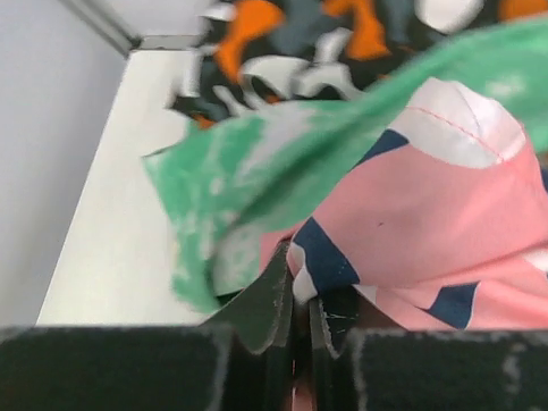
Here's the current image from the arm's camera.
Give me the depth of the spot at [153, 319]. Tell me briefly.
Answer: Roughly 19.7 inches.
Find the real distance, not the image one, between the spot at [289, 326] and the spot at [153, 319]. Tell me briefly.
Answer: Approximately 17.8 inches.
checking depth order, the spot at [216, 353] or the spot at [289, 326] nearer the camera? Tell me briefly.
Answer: I'd say the spot at [216, 353].
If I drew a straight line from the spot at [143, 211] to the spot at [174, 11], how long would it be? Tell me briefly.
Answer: Straight line: 10.1 inches.
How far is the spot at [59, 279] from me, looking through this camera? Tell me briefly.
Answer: 22.3 inches or so.
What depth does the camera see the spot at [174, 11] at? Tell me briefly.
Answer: Depth: 22.4 inches.
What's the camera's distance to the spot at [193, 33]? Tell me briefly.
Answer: Its depth is about 23.8 inches.
